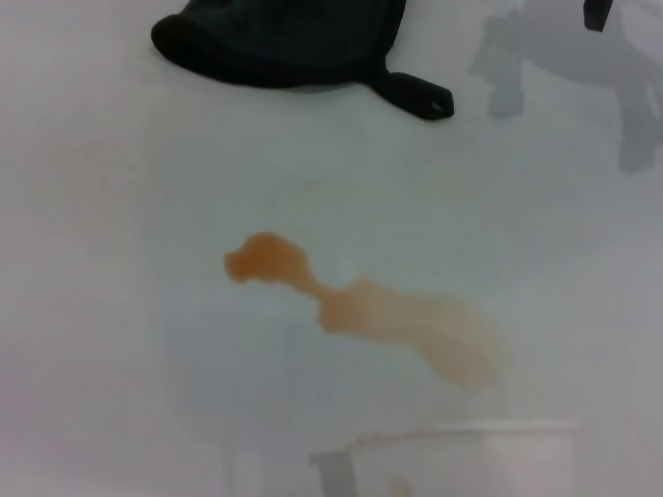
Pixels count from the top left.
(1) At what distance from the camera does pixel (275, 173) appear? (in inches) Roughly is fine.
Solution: Estimated at 12 in.
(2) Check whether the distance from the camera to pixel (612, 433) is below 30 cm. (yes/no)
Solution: yes
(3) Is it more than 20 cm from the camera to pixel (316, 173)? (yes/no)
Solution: yes
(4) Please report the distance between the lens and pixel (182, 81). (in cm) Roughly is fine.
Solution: Its depth is about 32 cm.
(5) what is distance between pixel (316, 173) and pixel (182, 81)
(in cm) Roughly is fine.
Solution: Roughly 9 cm in a straight line.
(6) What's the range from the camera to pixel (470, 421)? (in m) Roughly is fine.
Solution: 0.24 m or so.
